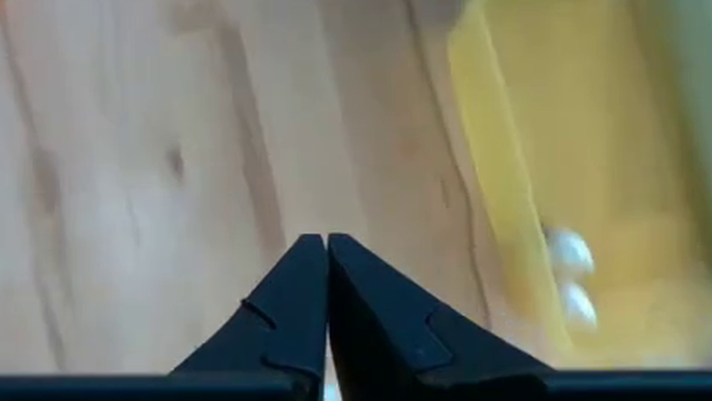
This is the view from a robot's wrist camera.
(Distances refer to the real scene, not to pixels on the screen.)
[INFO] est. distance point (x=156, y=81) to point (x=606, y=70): 24.9 cm.
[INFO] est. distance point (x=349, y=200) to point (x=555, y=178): 11.6 cm.
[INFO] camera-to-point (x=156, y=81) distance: 28.1 cm.
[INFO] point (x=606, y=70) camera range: 32.7 cm.
